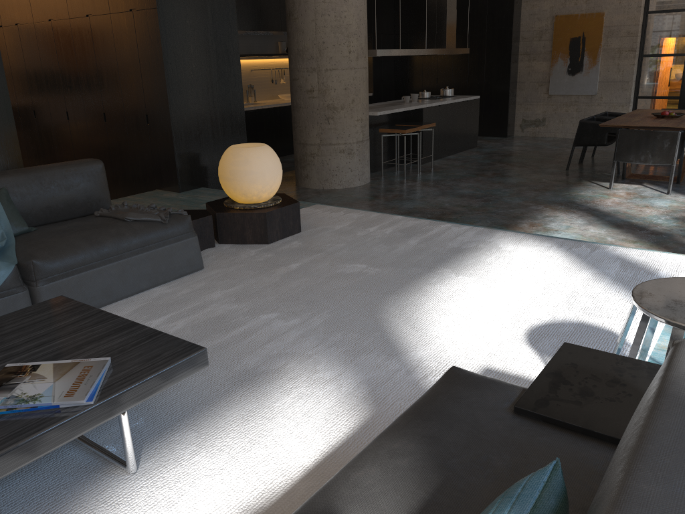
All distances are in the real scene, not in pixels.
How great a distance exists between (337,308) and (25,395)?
5.34ft

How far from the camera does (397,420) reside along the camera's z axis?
1.50m

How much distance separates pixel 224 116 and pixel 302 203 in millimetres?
1619

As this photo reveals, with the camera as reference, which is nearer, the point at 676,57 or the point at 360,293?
the point at 360,293

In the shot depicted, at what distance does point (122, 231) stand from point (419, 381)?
189cm

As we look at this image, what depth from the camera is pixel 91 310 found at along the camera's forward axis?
2320 mm

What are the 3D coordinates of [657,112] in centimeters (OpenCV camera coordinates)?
(479, -220, 902)

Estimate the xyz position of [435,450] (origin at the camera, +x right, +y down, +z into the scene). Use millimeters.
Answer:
(205, 427, 1313)

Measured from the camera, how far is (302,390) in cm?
230

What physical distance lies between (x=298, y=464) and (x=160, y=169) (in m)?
4.76

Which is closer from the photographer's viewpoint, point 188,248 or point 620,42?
point 188,248

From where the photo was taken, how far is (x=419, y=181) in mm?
8416

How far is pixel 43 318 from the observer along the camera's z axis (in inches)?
88.8

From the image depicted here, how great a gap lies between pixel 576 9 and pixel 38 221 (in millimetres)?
11113

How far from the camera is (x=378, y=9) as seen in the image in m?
12.7

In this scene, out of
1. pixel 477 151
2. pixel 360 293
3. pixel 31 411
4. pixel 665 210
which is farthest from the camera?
pixel 477 151

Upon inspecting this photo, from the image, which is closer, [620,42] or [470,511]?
[470,511]

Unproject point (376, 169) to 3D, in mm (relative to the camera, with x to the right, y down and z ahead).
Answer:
(535, -1356, 9213)

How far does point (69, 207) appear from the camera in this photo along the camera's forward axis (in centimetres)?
349

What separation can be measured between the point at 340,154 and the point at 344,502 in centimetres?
703

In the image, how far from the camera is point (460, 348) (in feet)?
8.48

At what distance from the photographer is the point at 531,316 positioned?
287 cm

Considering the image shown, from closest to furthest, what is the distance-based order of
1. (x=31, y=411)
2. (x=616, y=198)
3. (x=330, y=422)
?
(x=31, y=411), (x=330, y=422), (x=616, y=198)
